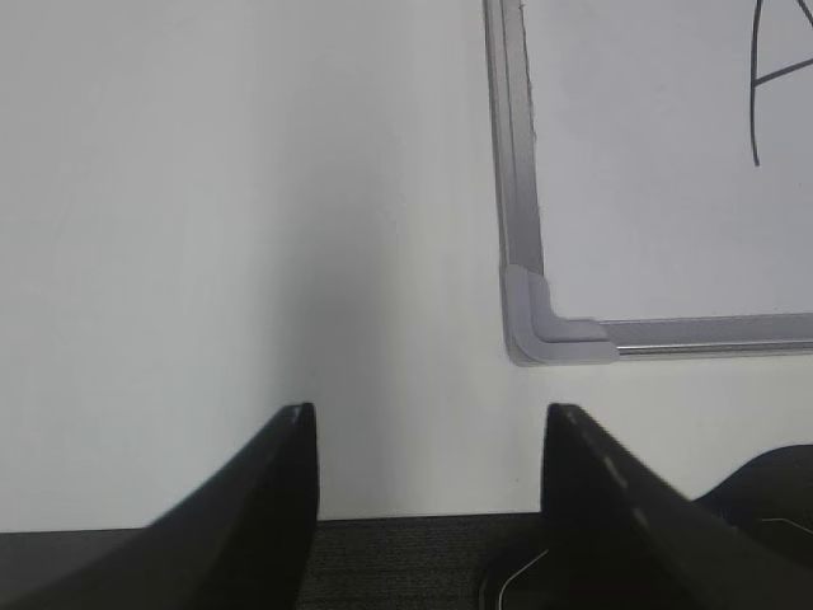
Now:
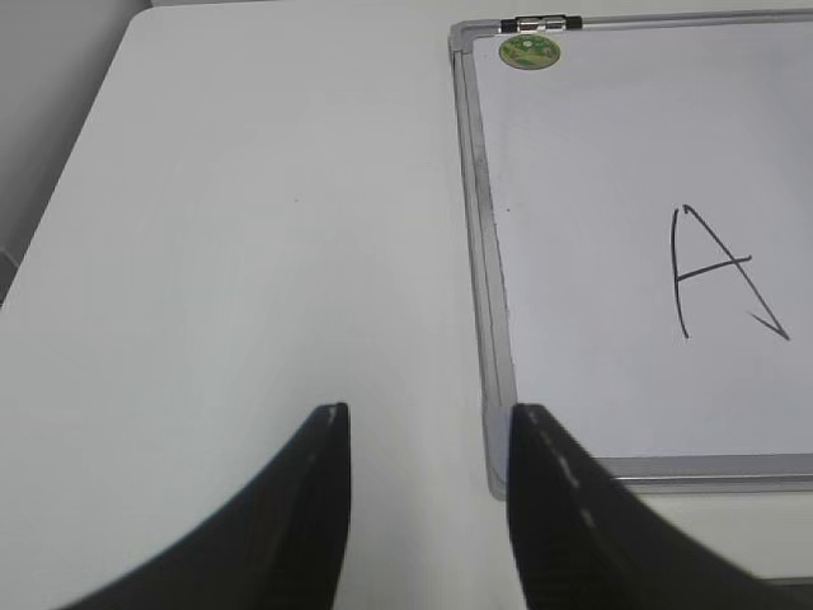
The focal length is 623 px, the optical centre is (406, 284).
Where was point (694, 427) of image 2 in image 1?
[751, 281]
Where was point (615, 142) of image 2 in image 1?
out of view
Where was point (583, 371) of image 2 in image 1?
[624, 213]
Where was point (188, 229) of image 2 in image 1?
[121, 25]
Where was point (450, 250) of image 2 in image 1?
[461, 49]
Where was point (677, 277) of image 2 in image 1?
[755, 81]
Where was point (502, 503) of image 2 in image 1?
[521, 374]
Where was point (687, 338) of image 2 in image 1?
[757, 164]
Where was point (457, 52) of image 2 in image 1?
out of view
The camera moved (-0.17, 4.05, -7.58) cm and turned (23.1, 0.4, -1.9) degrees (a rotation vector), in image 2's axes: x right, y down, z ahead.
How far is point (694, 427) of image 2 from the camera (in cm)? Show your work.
Match in image 1: (751, 281)
Lens distortion: small
Without the rotation = (751, 281) rotated by (-23.1, -0.4, 1.9) degrees = (771, 559)
Disparity in y = 559 - 427 = 132 px
Pixels from centre = 559 - 284 = 275 px
Depth = (focal length × move down - pixels from centre × move ahead) / disparity = (623 × 4.05 - 275 × (-7.58)) / 132 = (2523.15 - (-2084.5)) / 132 = 4607.65 / 132 = 34.9 cm
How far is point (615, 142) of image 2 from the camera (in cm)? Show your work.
Match in image 1: out of view, so can't triangulate
Depth by eye ≈ 49.4 cm
